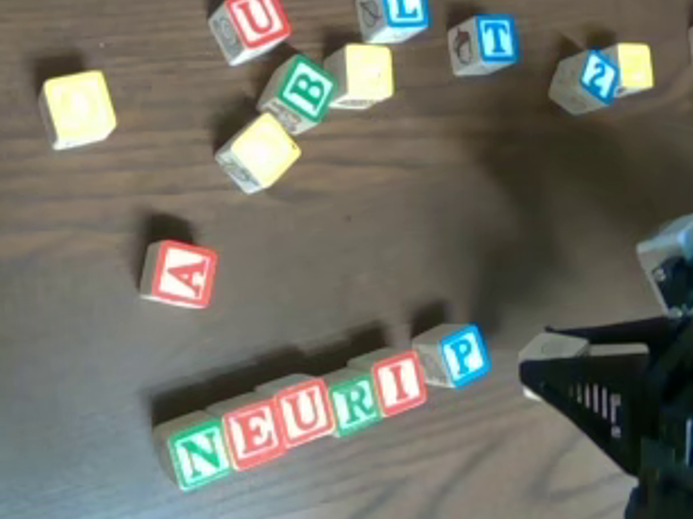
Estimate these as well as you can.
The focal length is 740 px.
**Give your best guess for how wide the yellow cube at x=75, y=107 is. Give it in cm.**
3.2 cm

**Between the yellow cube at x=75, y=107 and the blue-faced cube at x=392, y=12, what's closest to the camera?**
the yellow cube

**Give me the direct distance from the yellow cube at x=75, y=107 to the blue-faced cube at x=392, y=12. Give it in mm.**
196 mm

